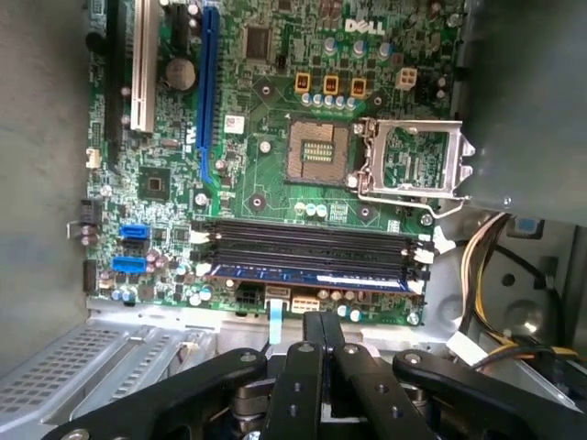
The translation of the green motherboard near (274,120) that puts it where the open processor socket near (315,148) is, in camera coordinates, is 2.8 cm right, 1.8 cm down and 0.1 cm forward.
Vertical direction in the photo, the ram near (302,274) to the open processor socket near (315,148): up.
